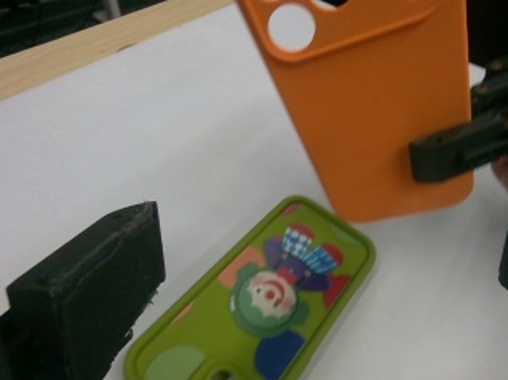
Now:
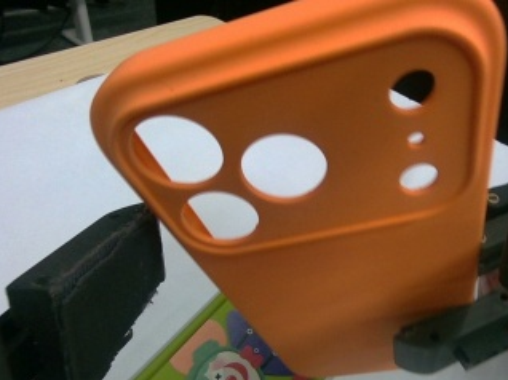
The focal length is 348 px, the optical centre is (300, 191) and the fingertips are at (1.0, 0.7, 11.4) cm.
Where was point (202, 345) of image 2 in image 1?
[243, 266]
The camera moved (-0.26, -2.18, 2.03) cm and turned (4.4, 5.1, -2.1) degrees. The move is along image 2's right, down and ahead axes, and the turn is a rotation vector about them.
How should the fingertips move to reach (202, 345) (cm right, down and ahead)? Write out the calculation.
Same point in image 1: (243, 266)
Lens distortion: small
Corrected for the turn = (243, 266) rotated by (-4.4, -5.1, 2.1) degrees = (206, 293)
Disparity in y = 293 − 345 = -52 px
Pixels from centre = 293 − 191 = 102 px
Depth = (focal length × move down − pixels from centre × move ahead) ÷ disparity = (348 × (-2.18) − 102 × 2.03) ÷ (-52) = (-758.64 − 207.06) ÷ (-52) = -965.7 ÷ (-52) = 18.6 cm
Right of the camera = (x − centre x) × depth ÷ focal length = (202 − 300) × 18.6 ÷ 348 = -5.2 cm
Down from the camera = (y − centre y) × depth ÷ focal length = (345 − 191) × 18.6 ÷ 348 = 8.2 cm
From the fingertips = (right, down, depth) − fingertips = (-5.2, 8.2, 18.6) − (1.0, 0.7, 11.4) = (-6.2, 7.5, 7.2) cm
Would the fingertips close on that exact spot? no
